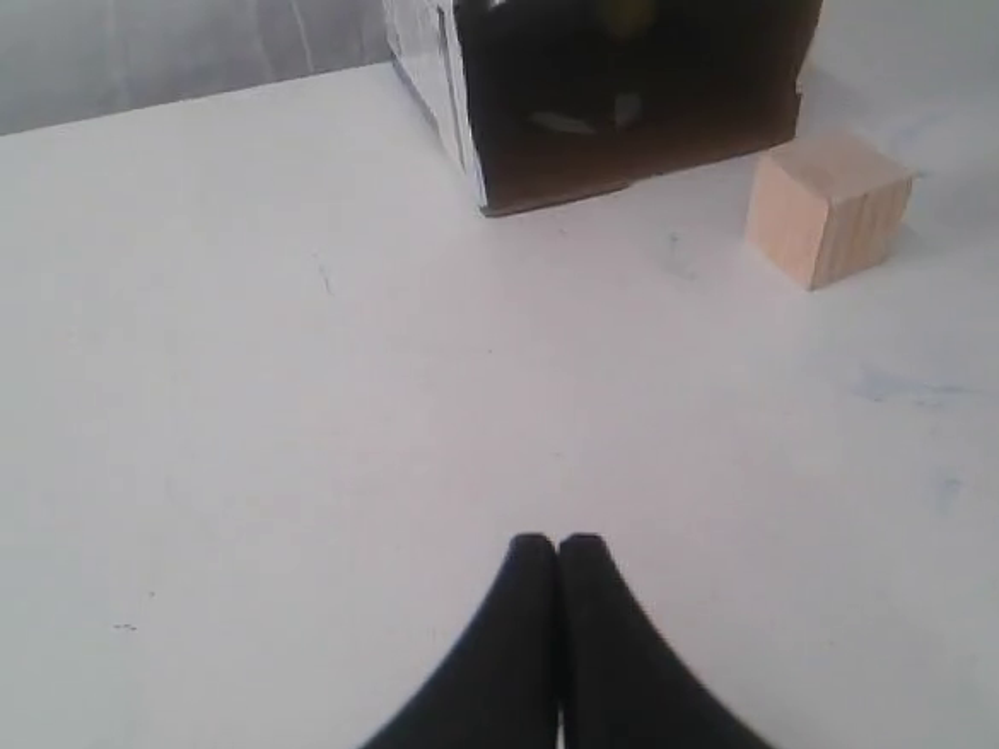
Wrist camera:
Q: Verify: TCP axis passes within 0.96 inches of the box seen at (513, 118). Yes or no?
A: no
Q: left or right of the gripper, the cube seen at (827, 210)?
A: Looks like right.
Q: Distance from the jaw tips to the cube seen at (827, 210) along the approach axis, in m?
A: 0.351 metres forward.
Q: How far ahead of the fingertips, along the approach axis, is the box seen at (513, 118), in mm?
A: Roughly 442 millimetres.
